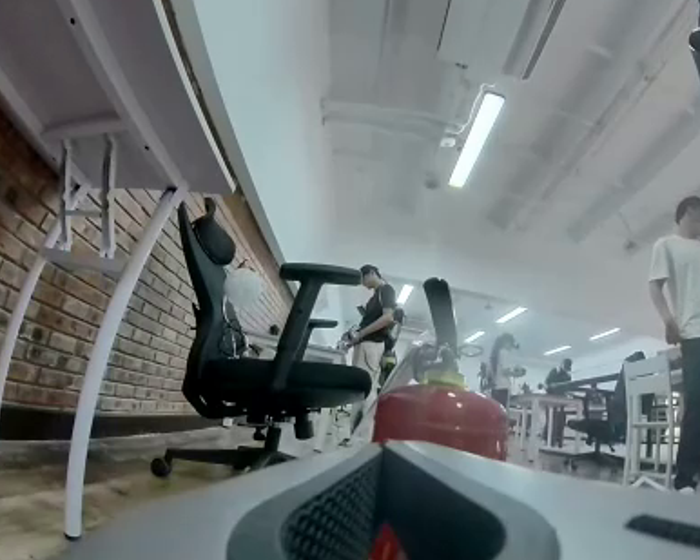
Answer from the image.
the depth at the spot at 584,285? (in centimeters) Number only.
386.7
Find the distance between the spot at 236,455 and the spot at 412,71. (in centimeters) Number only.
302.6
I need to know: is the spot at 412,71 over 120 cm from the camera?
Yes
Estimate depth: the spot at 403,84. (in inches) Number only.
92.1
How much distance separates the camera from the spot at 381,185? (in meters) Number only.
3.533
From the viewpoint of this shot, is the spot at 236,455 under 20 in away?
No
